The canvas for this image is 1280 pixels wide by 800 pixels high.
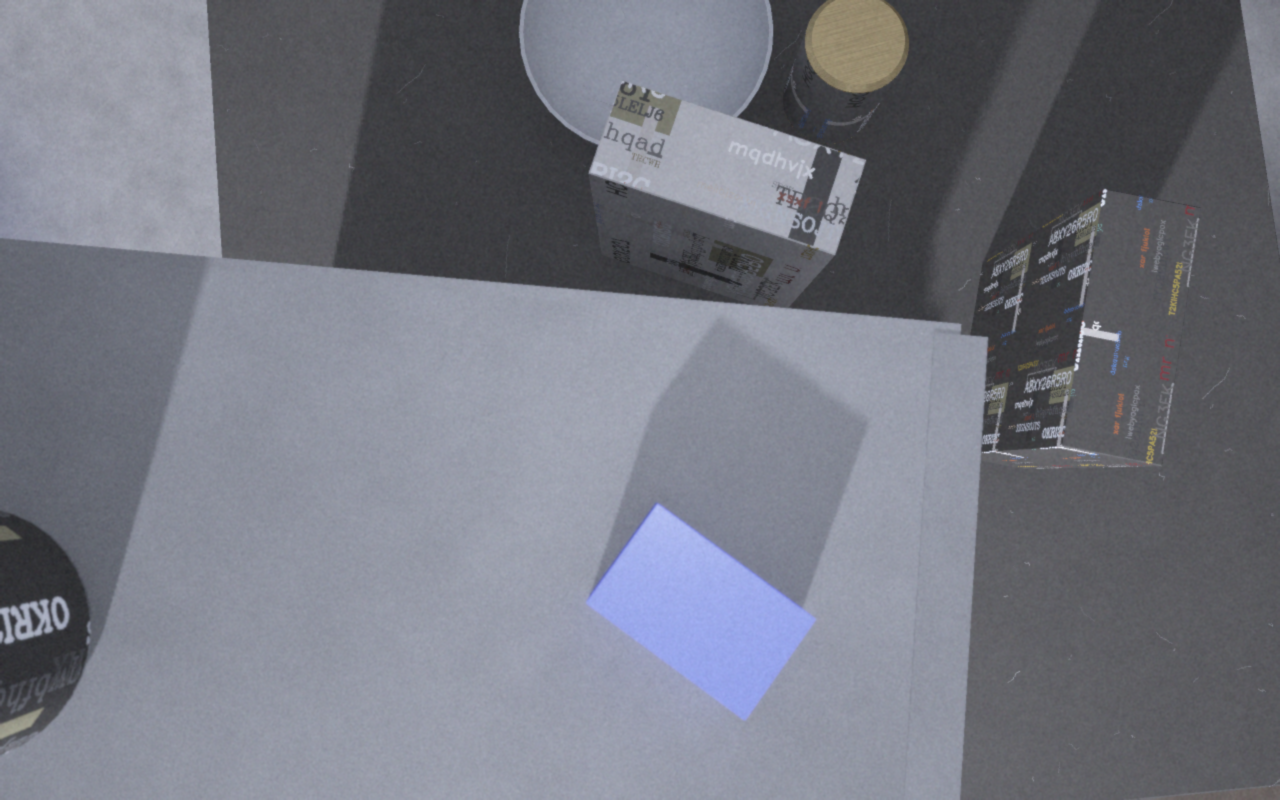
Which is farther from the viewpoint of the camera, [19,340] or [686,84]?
[686,84]

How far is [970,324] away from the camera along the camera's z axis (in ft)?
2.47

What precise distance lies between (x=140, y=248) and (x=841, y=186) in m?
1.41

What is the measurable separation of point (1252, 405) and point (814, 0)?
485mm

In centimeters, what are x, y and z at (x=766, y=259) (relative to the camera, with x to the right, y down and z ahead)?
(8.3, -9.2, 60.7)

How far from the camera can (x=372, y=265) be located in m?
0.76

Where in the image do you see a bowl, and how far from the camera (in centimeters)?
(643, 52), 76.6 centimeters

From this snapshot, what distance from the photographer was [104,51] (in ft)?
5.25

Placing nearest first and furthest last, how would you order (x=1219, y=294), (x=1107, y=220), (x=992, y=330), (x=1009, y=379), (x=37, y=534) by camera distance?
1. (x=37, y=534)
2. (x=1107, y=220)
3. (x=1009, y=379)
4. (x=992, y=330)
5. (x=1219, y=294)

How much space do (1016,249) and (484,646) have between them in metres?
0.55

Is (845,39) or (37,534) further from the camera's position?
(845,39)

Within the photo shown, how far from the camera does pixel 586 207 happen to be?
760 mm

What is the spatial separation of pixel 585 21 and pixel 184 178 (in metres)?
1.10

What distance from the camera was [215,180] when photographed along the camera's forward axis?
1583 mm

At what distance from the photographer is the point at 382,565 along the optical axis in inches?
11.06

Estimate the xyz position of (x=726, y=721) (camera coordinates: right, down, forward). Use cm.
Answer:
(2.6, 9.6, 27.7)

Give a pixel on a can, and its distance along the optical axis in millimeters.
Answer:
[844, 68], 656 millimeters

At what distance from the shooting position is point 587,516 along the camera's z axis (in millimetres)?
282

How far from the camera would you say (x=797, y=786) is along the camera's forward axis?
0.28m
